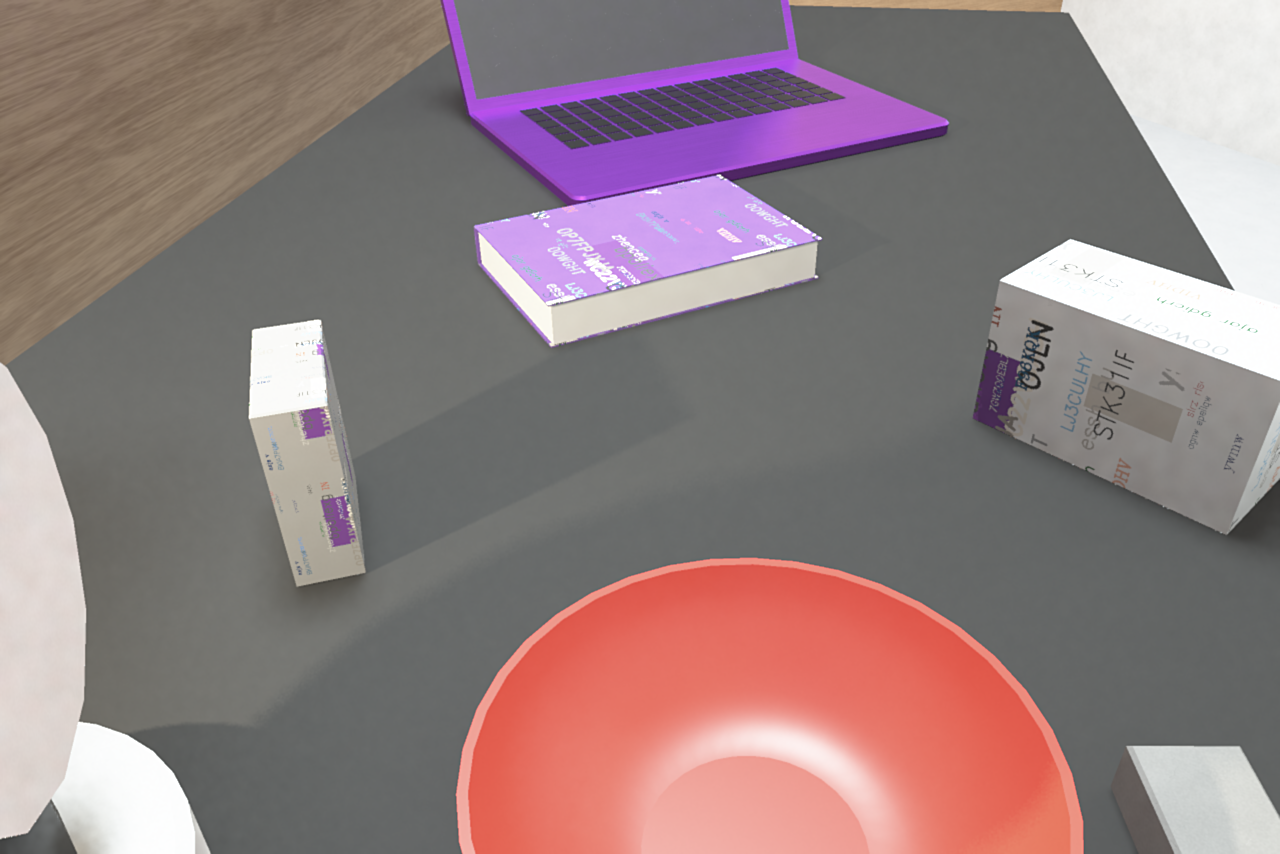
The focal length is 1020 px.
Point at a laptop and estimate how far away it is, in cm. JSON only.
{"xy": [659, 93], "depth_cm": 91.7}
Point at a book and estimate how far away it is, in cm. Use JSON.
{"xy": [642, 257], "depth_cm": 60.1}
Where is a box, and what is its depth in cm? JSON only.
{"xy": [305, 452], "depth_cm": 37.9}
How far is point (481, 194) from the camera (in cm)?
75.8
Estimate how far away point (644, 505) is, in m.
0.452
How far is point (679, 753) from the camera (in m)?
0.337
